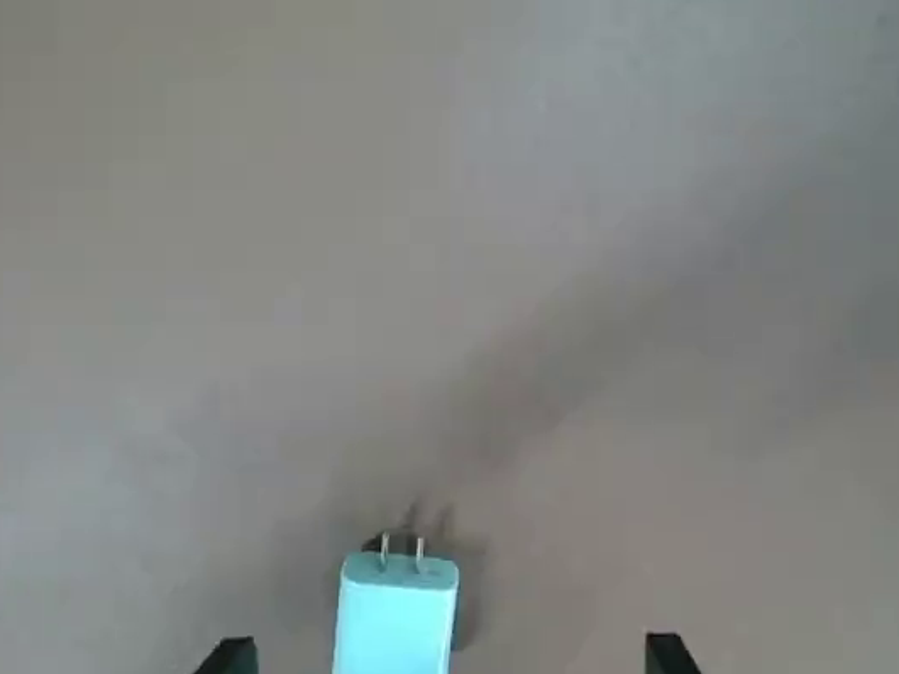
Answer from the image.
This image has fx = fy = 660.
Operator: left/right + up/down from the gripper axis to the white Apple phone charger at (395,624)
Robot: 1.0 in left, 1.2 in down.
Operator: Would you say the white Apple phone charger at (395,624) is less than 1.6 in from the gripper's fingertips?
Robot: No.
